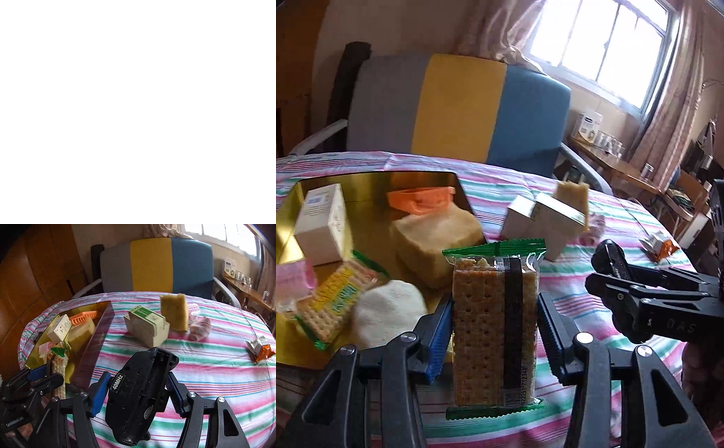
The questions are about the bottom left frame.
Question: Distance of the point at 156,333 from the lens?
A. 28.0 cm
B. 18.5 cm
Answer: B

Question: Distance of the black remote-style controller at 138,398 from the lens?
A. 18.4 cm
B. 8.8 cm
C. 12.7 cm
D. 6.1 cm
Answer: B

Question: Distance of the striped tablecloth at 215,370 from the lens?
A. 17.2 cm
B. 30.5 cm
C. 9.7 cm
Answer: A

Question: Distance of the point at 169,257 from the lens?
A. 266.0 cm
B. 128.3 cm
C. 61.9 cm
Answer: C

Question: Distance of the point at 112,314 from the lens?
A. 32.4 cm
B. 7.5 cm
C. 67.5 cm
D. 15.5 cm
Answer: A

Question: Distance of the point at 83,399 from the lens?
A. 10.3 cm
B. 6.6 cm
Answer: B

